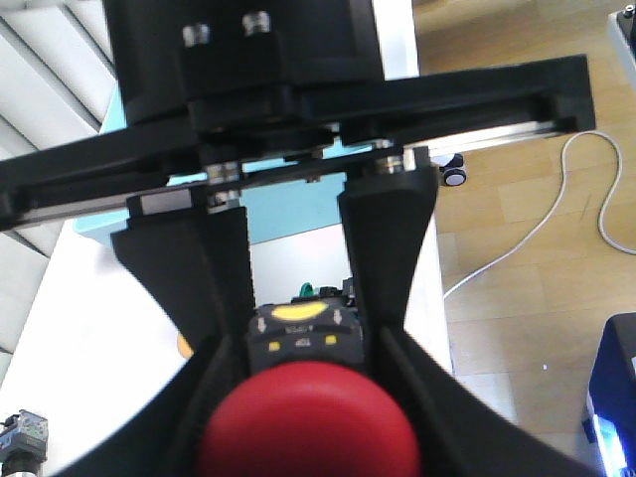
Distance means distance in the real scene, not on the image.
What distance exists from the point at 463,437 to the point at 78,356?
0.533 m

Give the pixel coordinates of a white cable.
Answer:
(548, 218)

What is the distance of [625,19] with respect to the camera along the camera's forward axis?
41.4 centimetres

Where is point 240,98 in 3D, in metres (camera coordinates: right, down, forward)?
(-0.015, -0.022, 0.092)

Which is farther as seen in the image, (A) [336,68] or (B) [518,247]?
(B) [518,247]

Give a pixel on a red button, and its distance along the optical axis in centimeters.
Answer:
[309,428], 8.0 centimeters

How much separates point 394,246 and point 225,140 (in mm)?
47

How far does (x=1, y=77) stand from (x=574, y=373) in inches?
42.67

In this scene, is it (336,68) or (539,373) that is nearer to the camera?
(336,68)

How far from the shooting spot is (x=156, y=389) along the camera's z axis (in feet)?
1.495

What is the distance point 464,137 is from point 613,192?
3.942 ft

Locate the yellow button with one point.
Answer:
(184, 344)

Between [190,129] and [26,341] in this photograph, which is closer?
[190,129]

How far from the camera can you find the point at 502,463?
0.192ft

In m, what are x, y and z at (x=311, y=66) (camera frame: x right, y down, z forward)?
(-0.001, -0.029, 0.094)

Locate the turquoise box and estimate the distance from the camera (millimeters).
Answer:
(299,209), 451 millimeters

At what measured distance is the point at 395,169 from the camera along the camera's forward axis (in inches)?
4.35

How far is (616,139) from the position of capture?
3.922ft

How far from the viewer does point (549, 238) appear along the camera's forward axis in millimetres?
1134

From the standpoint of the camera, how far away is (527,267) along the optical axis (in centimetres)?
111.9

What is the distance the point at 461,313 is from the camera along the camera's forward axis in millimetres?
1119
